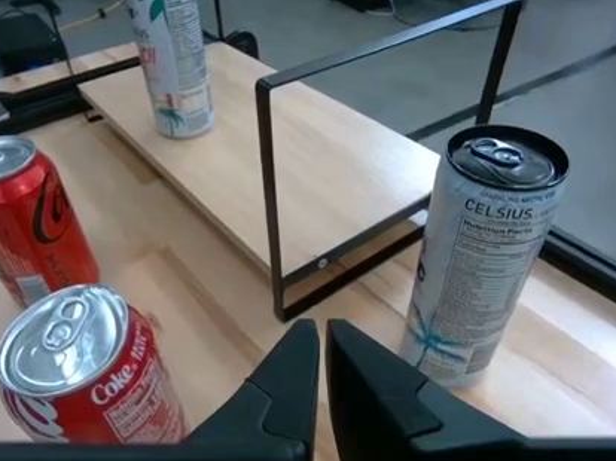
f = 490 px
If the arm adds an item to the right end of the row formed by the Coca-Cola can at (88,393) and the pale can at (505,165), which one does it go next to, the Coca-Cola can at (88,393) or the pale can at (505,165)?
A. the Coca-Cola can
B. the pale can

B

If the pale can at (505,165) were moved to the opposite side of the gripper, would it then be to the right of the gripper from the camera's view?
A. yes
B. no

B

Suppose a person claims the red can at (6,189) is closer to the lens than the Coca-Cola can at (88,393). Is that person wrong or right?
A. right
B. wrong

B

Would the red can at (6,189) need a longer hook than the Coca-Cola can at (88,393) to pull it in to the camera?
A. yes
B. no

A

